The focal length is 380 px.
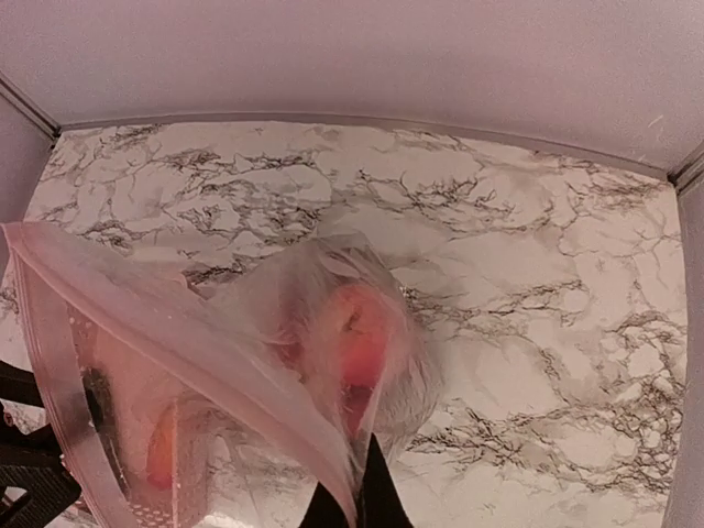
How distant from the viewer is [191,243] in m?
0.473

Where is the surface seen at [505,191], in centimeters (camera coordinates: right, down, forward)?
(20.1, -8.5, 43.5)

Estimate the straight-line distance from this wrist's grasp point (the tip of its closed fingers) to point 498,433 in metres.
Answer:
0.333

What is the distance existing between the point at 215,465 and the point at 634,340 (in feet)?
1.672

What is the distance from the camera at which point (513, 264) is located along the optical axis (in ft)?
1.334

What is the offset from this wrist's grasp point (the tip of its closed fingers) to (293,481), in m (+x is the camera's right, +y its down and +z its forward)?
(-0.055, 0.188, 0.269)

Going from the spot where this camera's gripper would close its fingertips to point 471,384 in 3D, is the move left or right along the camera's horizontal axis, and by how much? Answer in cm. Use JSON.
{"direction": "right", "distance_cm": 13.5}

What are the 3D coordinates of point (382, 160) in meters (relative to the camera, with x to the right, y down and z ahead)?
(0.050, -0.128, 0.472)

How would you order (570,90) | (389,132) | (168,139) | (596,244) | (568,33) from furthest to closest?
1. (168,139)
2. (389,132)
3. (596,244)
4. (570,90)
5. (568,33)

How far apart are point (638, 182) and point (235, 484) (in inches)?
25.45

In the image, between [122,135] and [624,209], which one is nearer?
[624,209]

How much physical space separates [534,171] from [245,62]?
40.4cm

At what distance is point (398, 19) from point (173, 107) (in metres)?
0.402

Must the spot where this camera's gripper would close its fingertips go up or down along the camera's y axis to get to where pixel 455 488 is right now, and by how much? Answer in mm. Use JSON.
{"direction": "down", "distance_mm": 189}

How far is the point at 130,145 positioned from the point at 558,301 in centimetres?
67.4

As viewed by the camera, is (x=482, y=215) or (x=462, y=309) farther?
(x=482, y=215)

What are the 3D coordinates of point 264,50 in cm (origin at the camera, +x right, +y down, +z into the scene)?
(-9.9, -26.5, 42.2)

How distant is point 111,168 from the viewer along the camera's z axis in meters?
0.545

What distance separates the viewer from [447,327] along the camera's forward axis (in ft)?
1.299

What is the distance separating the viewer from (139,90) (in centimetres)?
52.3

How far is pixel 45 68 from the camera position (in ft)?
1.538

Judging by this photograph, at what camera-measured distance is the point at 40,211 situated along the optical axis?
550 mm

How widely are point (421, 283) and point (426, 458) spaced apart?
19.1 cm

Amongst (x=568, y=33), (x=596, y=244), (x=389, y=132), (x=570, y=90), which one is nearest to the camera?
(x=568, y=33)

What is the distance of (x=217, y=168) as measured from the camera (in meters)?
0.506

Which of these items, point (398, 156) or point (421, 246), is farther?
point (398, 156)

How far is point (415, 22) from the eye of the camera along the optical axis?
1.132 feet
